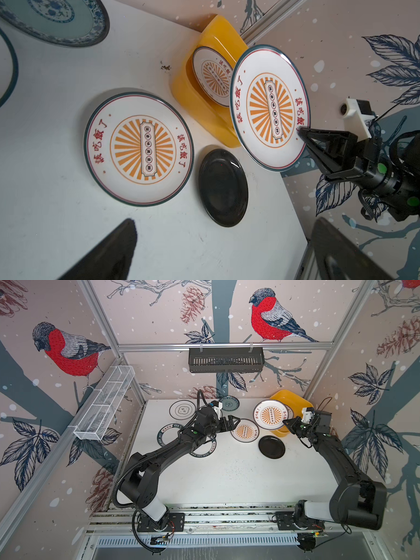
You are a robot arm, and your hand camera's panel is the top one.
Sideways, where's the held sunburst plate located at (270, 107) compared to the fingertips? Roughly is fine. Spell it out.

Right by eight centimetres.

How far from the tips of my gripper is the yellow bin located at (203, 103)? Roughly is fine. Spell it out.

Twenty-eight centimetres.

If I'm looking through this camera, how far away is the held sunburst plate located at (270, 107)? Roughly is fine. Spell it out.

Twenty-nine centimetres.

